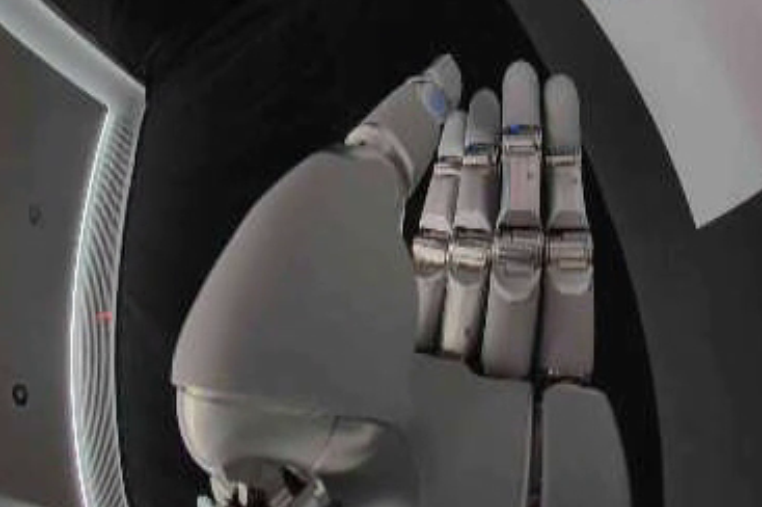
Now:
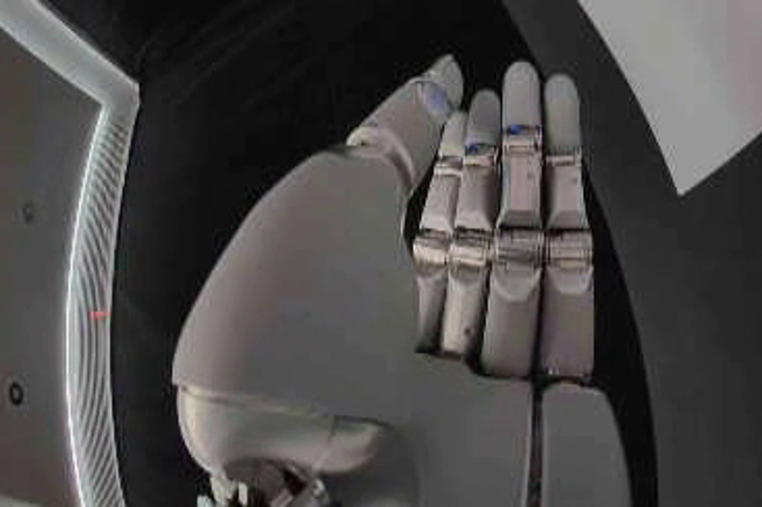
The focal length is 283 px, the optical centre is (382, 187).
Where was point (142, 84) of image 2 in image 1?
[148, 86]
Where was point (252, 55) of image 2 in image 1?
[258, 59]
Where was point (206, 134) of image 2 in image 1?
[212, 138]
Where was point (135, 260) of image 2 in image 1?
[141, 263]
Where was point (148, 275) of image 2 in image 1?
[153, 278]
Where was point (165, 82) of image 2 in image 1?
[170, 85]
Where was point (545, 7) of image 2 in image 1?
[559, 21]
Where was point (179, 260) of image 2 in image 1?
[184, 265]
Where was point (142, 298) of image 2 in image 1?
[147, 300]
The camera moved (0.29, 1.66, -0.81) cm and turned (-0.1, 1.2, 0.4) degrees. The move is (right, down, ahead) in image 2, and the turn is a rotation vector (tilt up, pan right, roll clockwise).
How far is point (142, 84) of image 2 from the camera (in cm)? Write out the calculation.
Match in image 1: (148, 86)
Lens distortion: too large to triangulate
Estimated depth ~ 148.2 cm
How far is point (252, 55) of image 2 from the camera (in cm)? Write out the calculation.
Match in image 1: (258, 59)
Lens distortion: too large to triangulate
Estimated depth ~ 95.9 cm
